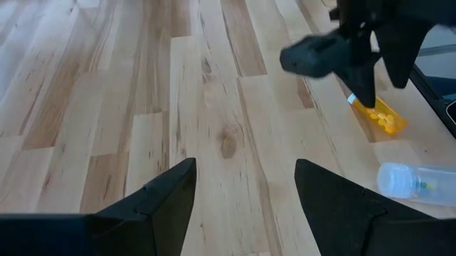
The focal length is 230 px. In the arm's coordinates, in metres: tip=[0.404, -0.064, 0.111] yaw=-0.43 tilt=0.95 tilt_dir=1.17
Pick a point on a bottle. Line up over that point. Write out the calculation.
Bottle: pixel (423, 184)
Going straight down, the gripper lands at: (246, 226)
Error right in the picture ≈ 0.163 m
Error up in the picture ≈ 0.031 m
Picture right, in the arm's axes = (cos(yaw), sin(yaw)) = (cos(-0.43), sin(-0.43)) = (0.909, -0.417)
Picture up, in the arm's axes = (-sin(yaw), cos(yaw)) = (0.417, 0.909)
Move = error right × picture right + error up × picture up = 0.163 × (0.909, -0.417) + 0.031 × (0.417, 0.909) = (0.161, -0.040) m
Target = tip + move = (0.404, -0.064) + (0.161, -0.040) = (0.565, -0.104) m
Distance to move = √(0.161² + (-0.040)²) = 0.166 m
Lined up before moving (within 0.02 m)? 0.166 ≥ 0.02, so no
